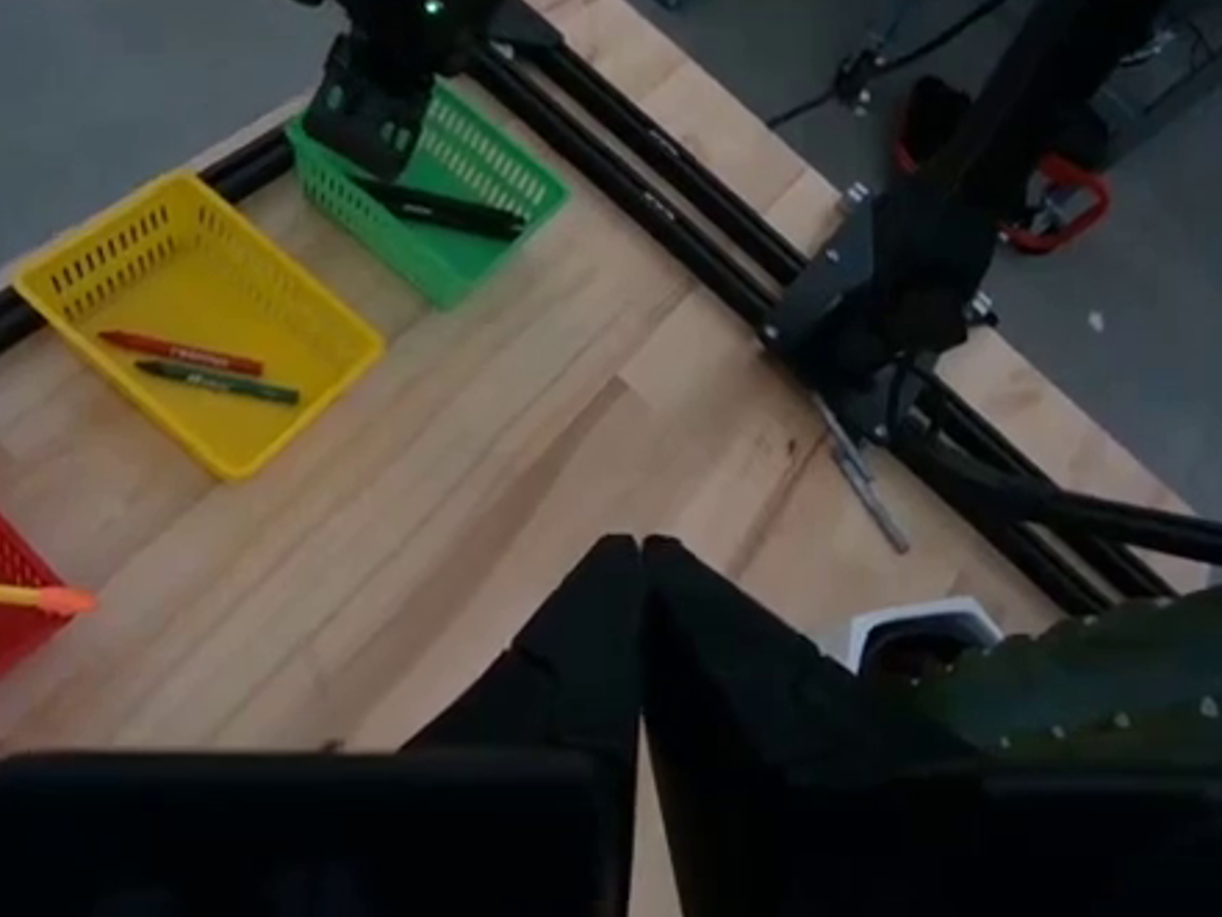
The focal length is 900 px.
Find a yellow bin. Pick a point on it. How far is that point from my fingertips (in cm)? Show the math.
Where the fingertips would meet: pixel (651, 588), depth ~ 11.0 cm
Yellow bin: pixel (170, 272), depth ~ 51.9 cm
Ahead = object depth - fingertip depth = 51.9 - 11.0 = 40.9 cm
Right of the fingertips ~ -24.1 cm
Down from the fingertips ~ -11.1 cm
Distance = sqrt(ahead**2 + right**2 + down**2) = sqrt(40.9**2 + (-24.1)**2 + (-11.1)**2) = 48.8 cm
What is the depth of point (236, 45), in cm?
165.6
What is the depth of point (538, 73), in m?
0.690
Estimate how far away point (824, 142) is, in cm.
209.9
